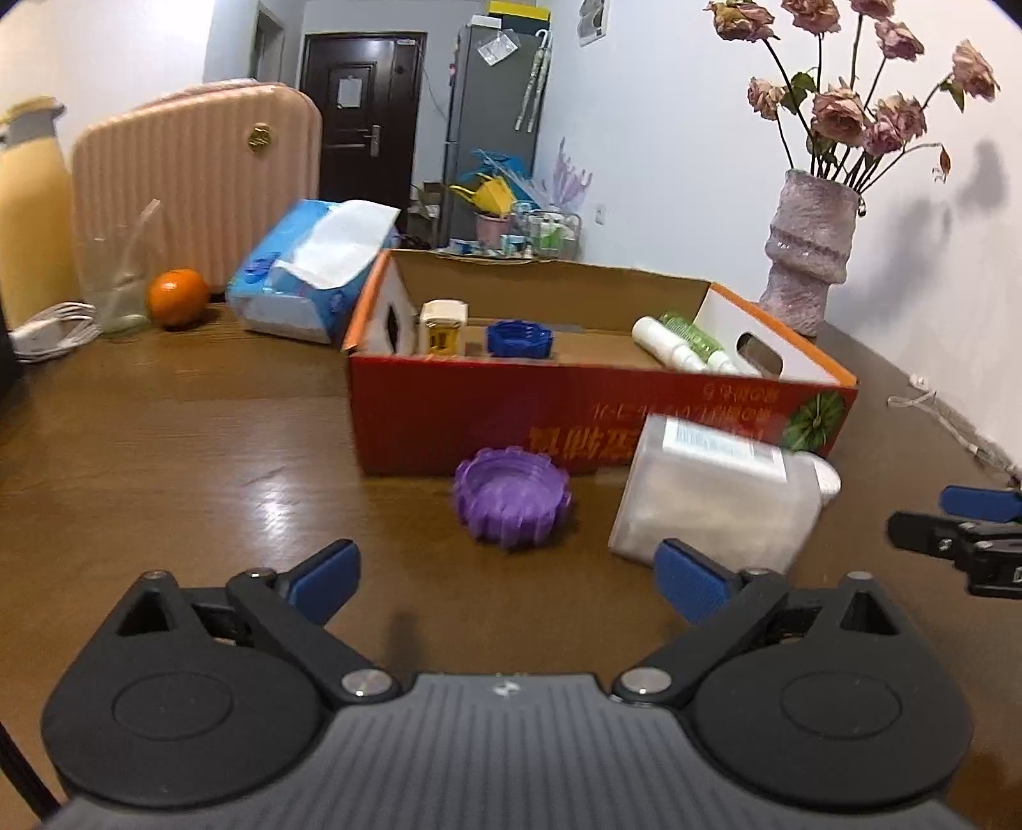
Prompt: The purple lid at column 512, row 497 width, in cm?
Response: about 5.3 cm

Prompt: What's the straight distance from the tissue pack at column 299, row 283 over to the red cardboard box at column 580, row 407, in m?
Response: about 0.236 m

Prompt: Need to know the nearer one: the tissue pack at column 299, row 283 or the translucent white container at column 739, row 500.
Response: the translucent white container

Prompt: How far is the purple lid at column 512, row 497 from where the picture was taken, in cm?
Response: about 21.6 cm

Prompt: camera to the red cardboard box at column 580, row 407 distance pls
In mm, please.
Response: about 237 mm

